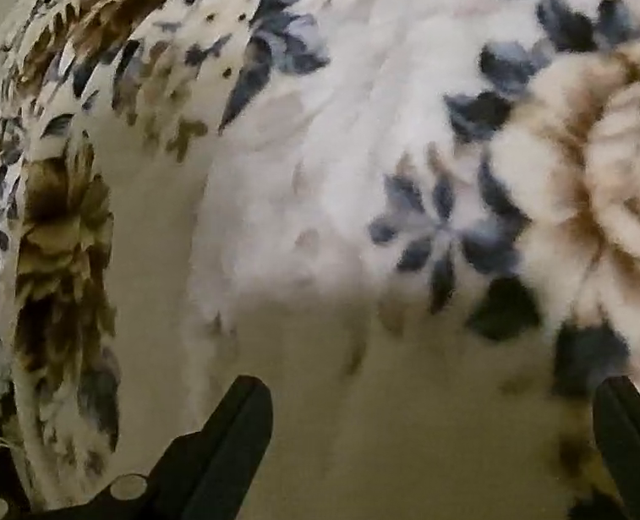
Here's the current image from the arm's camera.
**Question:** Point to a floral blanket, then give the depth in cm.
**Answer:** (511, 48), 16.9 centimetres

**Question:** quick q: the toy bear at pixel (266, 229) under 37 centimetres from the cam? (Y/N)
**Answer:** This image doesn't seem to have a toy bear in it.

